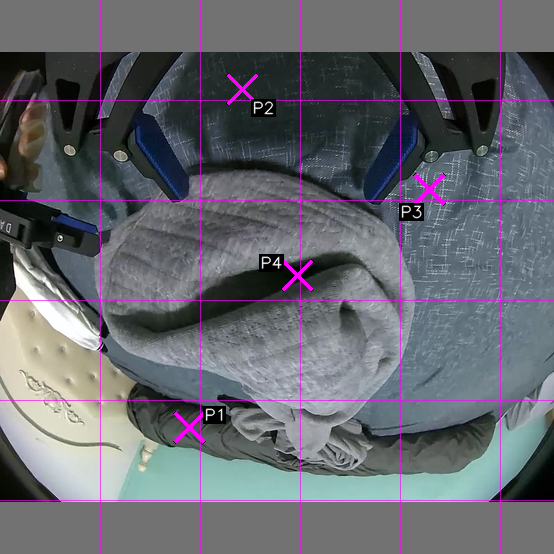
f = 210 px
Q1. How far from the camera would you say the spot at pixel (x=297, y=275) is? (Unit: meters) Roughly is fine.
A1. 0.10 meters

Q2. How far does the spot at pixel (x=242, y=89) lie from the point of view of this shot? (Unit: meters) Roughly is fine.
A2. 0.10 meters

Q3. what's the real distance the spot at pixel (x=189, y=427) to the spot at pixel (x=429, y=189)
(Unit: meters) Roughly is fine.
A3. 1.04 meters

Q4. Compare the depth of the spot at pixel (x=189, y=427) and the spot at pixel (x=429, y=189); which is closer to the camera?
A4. the spot at pixel (x=429, y=189)

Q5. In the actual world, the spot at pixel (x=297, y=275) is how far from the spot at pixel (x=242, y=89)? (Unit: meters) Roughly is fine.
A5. 0.12 meters

